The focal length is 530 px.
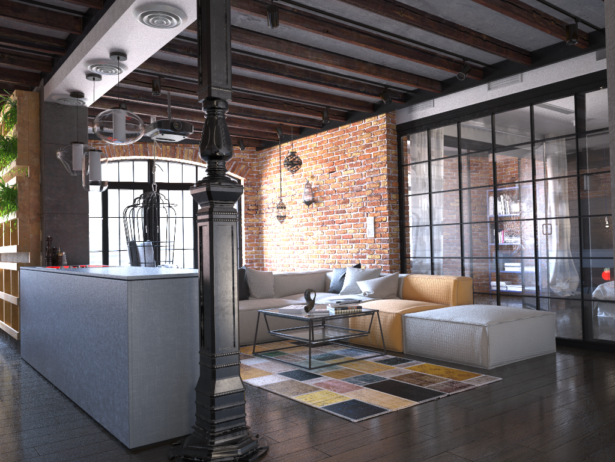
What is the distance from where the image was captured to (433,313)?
4.62 meters

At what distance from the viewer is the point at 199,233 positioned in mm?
2583

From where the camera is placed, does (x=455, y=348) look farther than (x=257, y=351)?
No

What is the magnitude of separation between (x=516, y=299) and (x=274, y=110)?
369 cm

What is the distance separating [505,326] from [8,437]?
3462mm

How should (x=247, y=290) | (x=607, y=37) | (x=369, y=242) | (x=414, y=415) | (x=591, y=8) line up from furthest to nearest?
(x=369, y=242) > (x=247, y=290) > (x=591, y=8) > (x=414, y=415) > (x=607, y=37)

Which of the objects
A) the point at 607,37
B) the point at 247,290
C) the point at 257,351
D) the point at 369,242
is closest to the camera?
the point at 607,37

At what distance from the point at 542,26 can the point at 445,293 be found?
99.9 inches

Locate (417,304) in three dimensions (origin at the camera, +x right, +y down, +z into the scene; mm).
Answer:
(1051, 669, 5079)

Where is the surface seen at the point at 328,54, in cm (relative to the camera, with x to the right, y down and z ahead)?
(19, -162, 479)

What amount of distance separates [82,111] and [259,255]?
4.07 meters

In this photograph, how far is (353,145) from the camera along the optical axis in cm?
694

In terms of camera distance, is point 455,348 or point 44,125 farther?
point 44,125

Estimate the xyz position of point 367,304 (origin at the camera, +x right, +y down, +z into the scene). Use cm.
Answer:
(60, 69, 528)

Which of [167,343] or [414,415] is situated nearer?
[167,343]

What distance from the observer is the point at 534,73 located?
5.13m

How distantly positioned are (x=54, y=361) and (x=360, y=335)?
240cm

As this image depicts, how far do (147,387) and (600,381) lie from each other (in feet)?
9.83

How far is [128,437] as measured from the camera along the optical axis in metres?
2.56

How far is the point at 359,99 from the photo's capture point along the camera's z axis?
6414mm

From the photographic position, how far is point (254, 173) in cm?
880

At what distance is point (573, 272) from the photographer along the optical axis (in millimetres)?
4873

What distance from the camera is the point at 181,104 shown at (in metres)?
6.13
